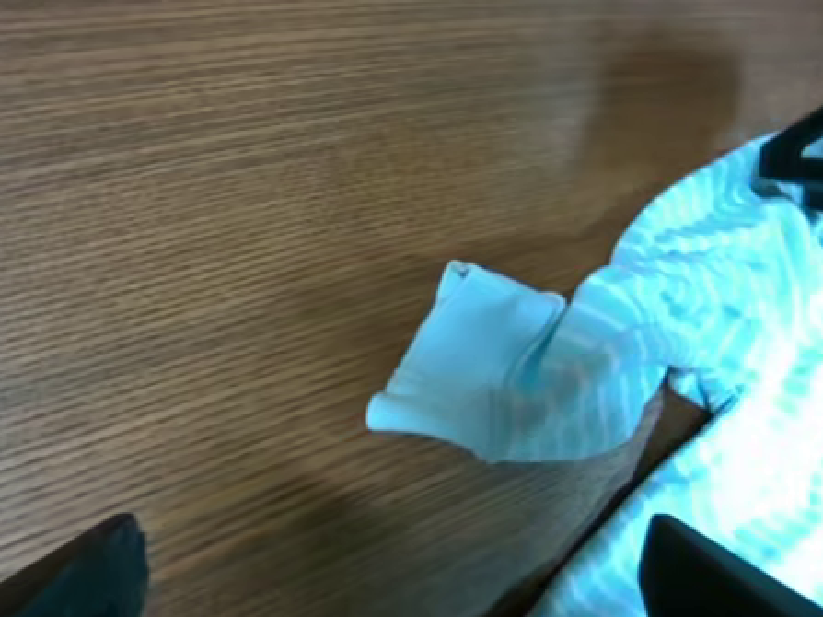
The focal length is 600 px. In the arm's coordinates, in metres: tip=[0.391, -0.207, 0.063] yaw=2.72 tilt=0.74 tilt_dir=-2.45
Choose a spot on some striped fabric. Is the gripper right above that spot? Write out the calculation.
Striped fabric: pixel (748, 301)
Going straight down, the gripper lands at: (292, 504)
Gap right in the picture: about 0.168 m
Gap up in the picture: about 0.071 m
Picture right, in the arm's axes = (cos(yaw), sin(yaw)) = (cos(2.72), sin(2.72)) = (-0.912, 0.409)
Picture up, in the arm's axes = (-sin(yaw), cos(yaw)) = (-0.409, -0.912)
Move = gap right * picture right + gap up * picture up = 0.168 * (-0.912, 0.409) + 0.071 * (-0.409, -0.912) = (-0.182, 0.004) m
New position = tip + move = (0.391, -0.207) + (-0.182, 0.004) = (0.209, -0.203) m
Distance to move = sqrt((-0.182)^2 + 0.004^2) = 0.182 m
Lined up (within 0.02 m)? 0.182 >= 0.02, so no
